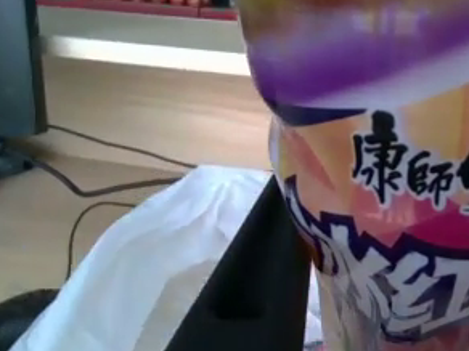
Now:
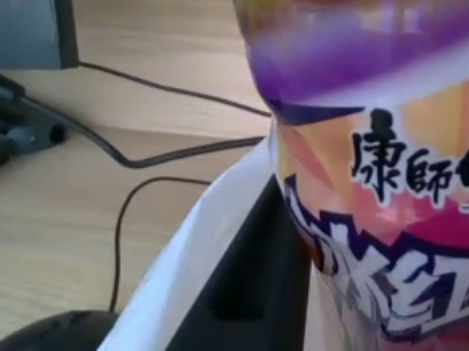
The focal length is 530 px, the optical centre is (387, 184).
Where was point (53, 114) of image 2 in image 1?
[26, 148]
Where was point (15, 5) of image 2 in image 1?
[6, 93]
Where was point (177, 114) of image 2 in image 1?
[121, 151]
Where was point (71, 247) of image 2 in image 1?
[38, 250]
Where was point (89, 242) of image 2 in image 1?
[50, 247]
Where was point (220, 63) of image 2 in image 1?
[154, 116]
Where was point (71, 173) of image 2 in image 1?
[38, 195]
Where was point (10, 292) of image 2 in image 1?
out of view
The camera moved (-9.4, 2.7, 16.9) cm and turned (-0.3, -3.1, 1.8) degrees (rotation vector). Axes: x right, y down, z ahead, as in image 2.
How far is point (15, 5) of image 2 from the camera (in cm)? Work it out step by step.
In image 1: (6, 93)
Lens distortion: small
Corrected for the turn = (6, 93) rotated by (0.3, 3.1, -1.8) degrees = (45, 105)
Parallax in y = 105 - 5 = 100 px
Pixels from centre = 105 - 184 = -79 px
Depth = (focal length * move down - pixels from centre * move ahead) / parallax = (530 * 2.7 - (-79) * 16.9) / 100 = (1431 - (-1335.1)) / 100 = 2766.1 / 100 = 27.7 cm
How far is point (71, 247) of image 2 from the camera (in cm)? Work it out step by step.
In image 1: (38, 250)
Lens distortion: small
Corrected for the turn = (38, 250) rotated by (0.3, 3.1, -1.8) degrees = (80, 255)
Parallax in x = 80 - 71 = 9 px, too small to triangulate
Depth: about 31.7 cm
